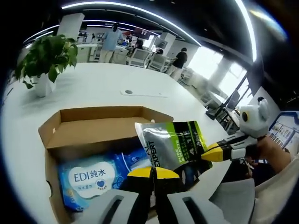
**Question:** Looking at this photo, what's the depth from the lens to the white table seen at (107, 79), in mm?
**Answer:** It's roughly 516 mm from the lens.

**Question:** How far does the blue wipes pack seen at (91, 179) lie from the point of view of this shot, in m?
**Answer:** The camera is 0.14 m from the blue wipes pack seen at (91, 179).

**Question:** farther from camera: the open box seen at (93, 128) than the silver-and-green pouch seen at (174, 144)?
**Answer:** Yep.

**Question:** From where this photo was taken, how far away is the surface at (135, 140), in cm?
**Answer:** About 21 cm from the camera.

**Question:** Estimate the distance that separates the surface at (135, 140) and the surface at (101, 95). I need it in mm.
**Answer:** Roughly 317 mm in a straight line.

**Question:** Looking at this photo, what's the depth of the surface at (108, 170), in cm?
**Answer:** Around 17 cm.

